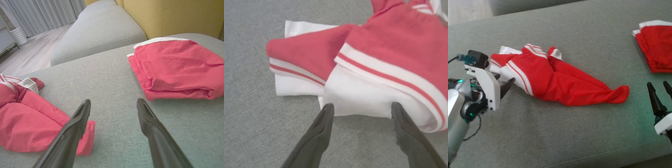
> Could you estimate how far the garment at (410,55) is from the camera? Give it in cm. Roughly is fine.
11 cm.
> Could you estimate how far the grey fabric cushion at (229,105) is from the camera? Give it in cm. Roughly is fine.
16 cm.
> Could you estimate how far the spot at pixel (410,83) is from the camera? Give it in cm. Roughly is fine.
10 cm.
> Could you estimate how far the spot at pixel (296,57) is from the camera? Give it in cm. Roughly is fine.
14 cm.
